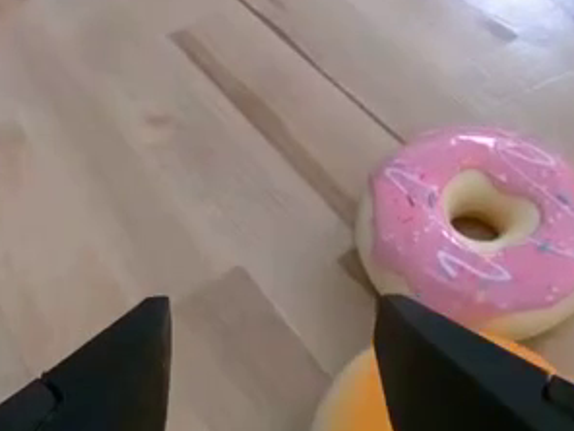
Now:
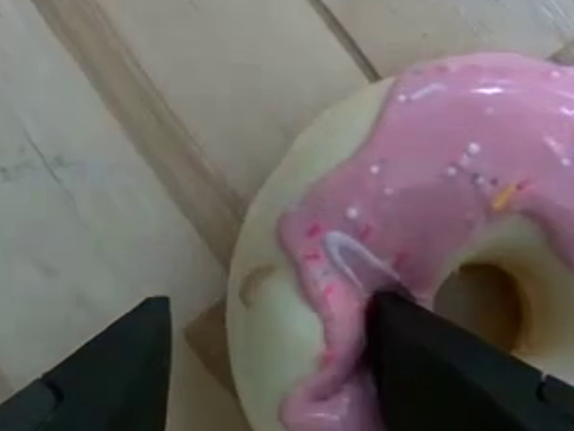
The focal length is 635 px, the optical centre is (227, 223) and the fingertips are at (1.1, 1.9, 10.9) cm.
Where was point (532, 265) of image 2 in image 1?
[489, 200]
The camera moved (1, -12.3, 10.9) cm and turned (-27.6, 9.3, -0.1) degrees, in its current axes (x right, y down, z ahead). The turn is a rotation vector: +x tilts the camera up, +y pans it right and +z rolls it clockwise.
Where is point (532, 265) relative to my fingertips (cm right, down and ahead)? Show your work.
Match in image 1: (489, 200)
Lens distortion: small
With the camera's turn undone = (489, 200) rotated by (27.6, -9.3, 0.1) degrees = (402, -128)
Parallax in y = -128 − 265 = -393 px
Pixels from centre = -128 − 223 = -351 px
Depth = (focal length × move down − pixels from centre × move ahead) / parallax = (635 × (-12.3) − (-351) × 10.9) / (-393) = (-7810.5 − (-3825.9)) / (-393) = -3984.6 / (-393) = 10.1 cm
Right of the camera = (x − centre x) × depth / focal length = (532 − 227) × 10.1 / 635 = 4.9 cm
Down from the camera = (y − centre y) × depth / focal length = (265 − 223) × 10.1 / 635 = 0.7 cm
From the fingertips = (right, down, depth) − fingertips = (4.9, 0.7, 10.1) − (1.1, 1.9, 10.9) = (3.8, -1.2, -0.8) cm
Is that point where the fingertips would close? maybe
